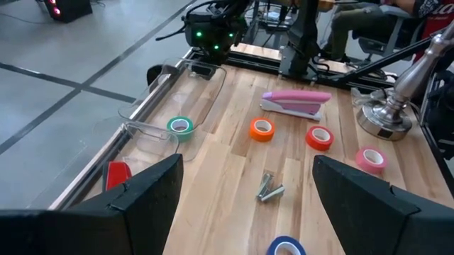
If I tell a helper to swap the white inner core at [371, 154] with the green tape roll, in which direction would they carry the green tape roll across the image, right or left? -> Right
Which way would a fan aimed from the white inner core at the green tape roll push the air, right or left as seen by the camera? -> Left
